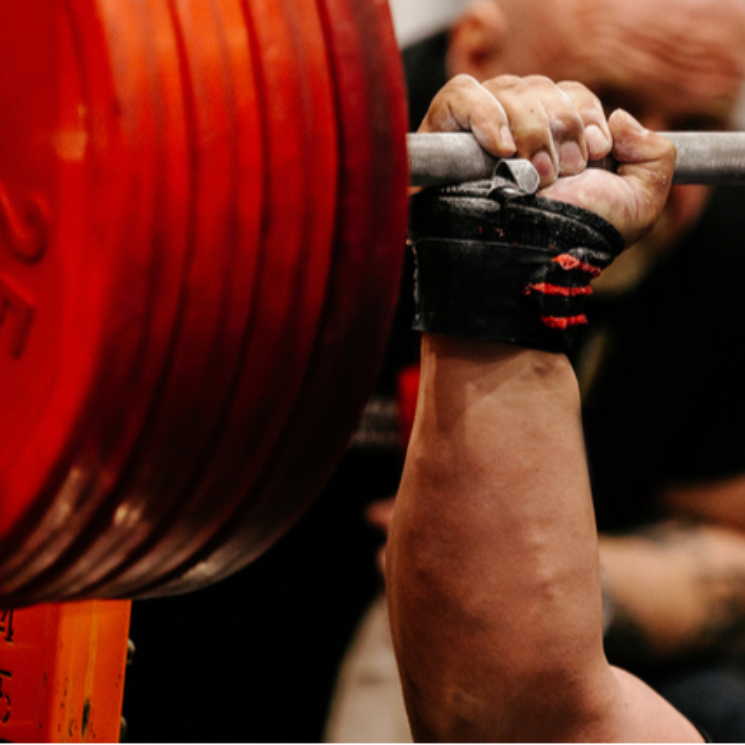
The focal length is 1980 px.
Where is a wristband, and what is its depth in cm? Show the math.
Location: (506, 260)
Edge pixels: (409, 243), (599, 274)
Apparent size = √((599 − 409)² + (274 − 243)²) = 193 px
True size ≈ 9.0 cm
Distance = focal length × true size / apparent size = 1980 × 9.0 / 193 = 92.3 cm
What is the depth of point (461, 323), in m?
0.931
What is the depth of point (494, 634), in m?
0.939
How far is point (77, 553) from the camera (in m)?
0.834
